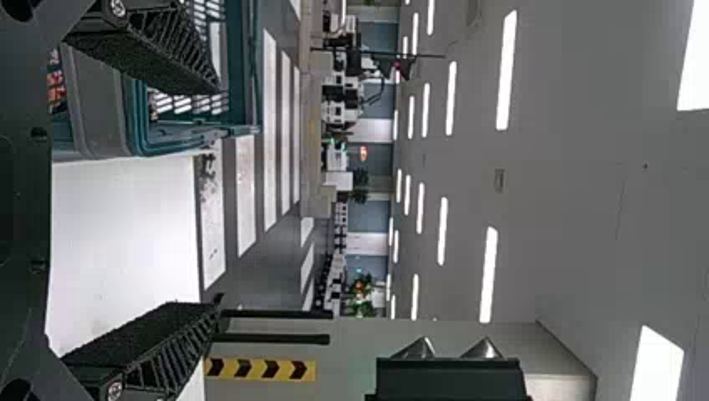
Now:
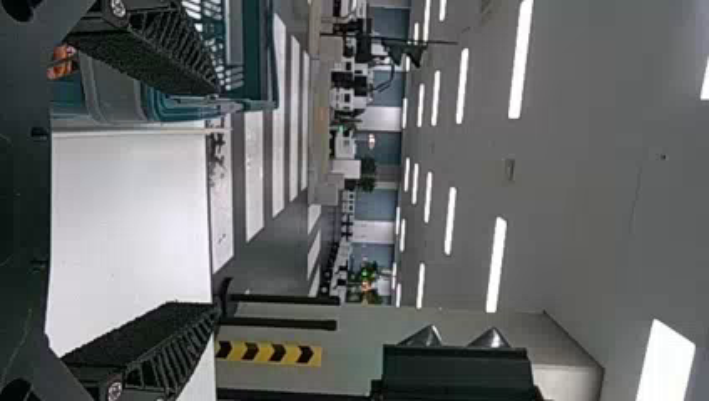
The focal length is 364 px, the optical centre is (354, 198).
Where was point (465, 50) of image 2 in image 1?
[453, 63]
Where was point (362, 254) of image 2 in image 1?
[355, 266]
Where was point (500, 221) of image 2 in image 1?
[492, 231]
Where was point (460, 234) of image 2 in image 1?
[453, 244]
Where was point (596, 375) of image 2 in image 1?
[589, 383]
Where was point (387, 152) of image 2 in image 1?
[379, 164]
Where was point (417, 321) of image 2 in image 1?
[410, 333]
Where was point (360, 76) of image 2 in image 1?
[350, 89]
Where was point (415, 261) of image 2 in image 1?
[409, 272]
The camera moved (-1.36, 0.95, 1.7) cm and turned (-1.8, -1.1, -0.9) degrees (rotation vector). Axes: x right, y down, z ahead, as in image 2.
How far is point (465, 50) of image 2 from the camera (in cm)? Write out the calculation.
In image 1: (453, 63)
Lens distortion: small
Corrected for the turn = (453, 63) rotated by (1.8, 1.1, 0.9) degrees = (464, 51)
Disparity in x = 464 - 465 = -1 px, too small to triangulate
Estimated depth: about 609.2 cm
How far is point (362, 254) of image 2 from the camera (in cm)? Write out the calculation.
In image 1: (355, 266)
Lens distortion: small
Corrected for the turn = (355, 266) rotated by (1.8, 1.1, 0.9) degrees = (361, 254)
Disparity in x = 361 - 362 = -1 px, too small to triangulate
Estimated depth: about 1020.7 cm
